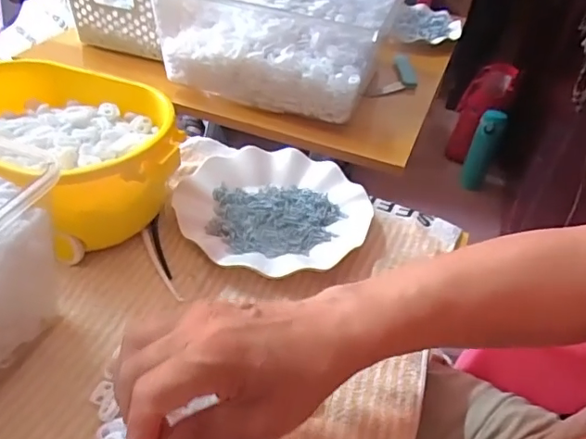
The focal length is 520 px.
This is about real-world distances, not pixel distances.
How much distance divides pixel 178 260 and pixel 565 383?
1.151 ft

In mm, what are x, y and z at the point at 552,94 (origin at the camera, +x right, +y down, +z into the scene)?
(681, -331, 1409)

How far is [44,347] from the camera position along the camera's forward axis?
383 millimetres

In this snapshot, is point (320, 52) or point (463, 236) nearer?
point (463, 236)

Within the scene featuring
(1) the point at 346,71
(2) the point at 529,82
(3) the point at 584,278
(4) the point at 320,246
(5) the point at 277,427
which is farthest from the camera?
(2) the point at 529,82

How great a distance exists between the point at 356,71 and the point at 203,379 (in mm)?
479

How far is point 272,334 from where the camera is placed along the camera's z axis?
27.1cm

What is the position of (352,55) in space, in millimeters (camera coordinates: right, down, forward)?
(73, -203, 643)

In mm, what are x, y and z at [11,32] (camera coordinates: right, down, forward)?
(-857, -569, 1517)

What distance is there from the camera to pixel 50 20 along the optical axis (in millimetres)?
1609

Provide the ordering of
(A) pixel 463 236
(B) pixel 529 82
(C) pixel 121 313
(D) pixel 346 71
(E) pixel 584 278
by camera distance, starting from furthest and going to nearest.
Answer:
(B) pixel 529 82
(D) pixel 346 71
(A) pixel 463 236
(C) pixel 121 313
(E) pixel 584 278

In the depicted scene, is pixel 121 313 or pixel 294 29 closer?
pixel 121 313

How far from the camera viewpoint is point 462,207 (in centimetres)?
152.3

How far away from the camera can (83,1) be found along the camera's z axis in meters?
0.73

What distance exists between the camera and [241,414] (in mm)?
262

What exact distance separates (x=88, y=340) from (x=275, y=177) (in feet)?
0.89

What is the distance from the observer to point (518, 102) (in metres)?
1.44

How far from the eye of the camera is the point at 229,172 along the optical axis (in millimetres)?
546

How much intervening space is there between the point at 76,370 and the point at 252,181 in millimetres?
267

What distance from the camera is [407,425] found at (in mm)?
364

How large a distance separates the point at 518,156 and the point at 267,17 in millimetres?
1091

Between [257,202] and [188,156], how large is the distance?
11.9 cm

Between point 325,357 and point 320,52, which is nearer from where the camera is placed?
point 325,357
